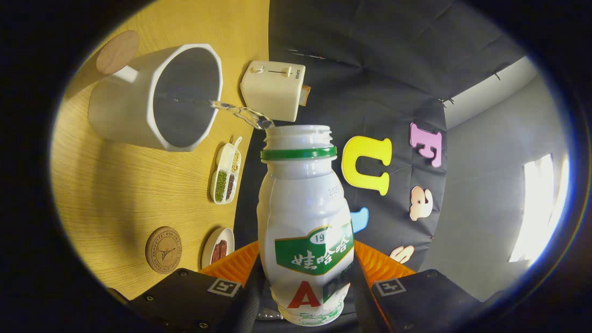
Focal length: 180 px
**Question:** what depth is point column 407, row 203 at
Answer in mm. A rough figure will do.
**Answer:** about 946 mm

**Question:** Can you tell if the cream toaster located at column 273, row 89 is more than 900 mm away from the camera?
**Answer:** nope

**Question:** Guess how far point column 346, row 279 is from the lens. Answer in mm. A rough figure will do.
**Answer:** about 91 mm

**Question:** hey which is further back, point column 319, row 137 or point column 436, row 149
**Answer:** point column 436, row 149

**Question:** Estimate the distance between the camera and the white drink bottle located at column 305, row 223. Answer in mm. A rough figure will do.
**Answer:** about 80 mm

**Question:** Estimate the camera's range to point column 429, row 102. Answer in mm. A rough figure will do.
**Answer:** about 1117 mm

